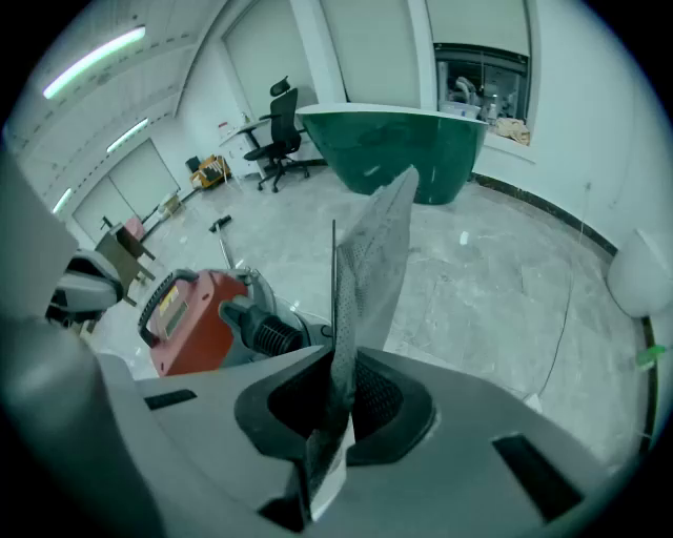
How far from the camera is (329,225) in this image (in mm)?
958

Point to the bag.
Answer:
(368, 273)

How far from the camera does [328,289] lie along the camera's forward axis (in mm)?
681

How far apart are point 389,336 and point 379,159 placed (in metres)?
0.92

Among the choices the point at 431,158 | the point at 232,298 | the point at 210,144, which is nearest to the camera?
the point at 232,298

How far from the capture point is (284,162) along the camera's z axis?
1766mm

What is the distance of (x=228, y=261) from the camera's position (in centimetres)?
92.6

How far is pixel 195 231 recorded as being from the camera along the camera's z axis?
1578mm

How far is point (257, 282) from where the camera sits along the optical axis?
0.33 m

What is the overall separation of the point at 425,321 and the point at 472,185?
1.26 metres

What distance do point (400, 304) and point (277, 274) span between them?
0.60 metres

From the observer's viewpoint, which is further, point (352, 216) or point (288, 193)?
point (288, 193)

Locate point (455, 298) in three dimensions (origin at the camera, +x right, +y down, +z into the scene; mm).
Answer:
(461, 109, 524)

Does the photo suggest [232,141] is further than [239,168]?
No

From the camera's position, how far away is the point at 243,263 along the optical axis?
929 mm

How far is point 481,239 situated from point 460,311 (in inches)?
18.27

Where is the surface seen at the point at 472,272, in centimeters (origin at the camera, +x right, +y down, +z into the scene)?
(59.1, 0.9, 56.6)

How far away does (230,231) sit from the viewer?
1254 millimetres
